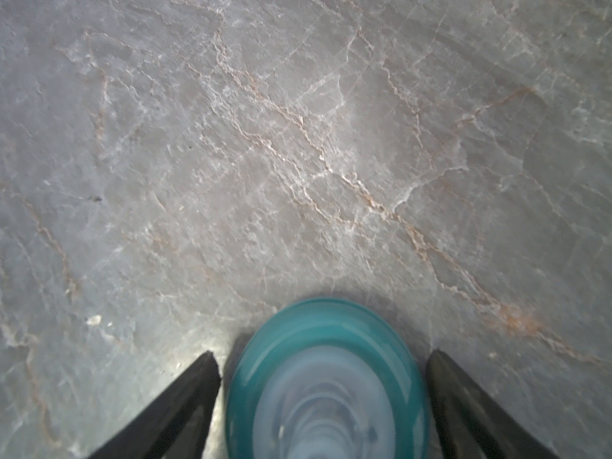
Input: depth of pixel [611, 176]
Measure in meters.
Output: Approximately 0.102 m
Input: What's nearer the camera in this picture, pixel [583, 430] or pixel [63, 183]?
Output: Pixel [583, 430]
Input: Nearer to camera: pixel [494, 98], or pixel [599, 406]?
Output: Pixel [599, 406]
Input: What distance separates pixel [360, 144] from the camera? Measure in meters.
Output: Approximately 0.120 m
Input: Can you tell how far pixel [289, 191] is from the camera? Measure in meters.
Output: Approximately 0.119 m
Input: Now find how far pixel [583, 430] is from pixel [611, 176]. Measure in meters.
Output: Approximately 0.095 m
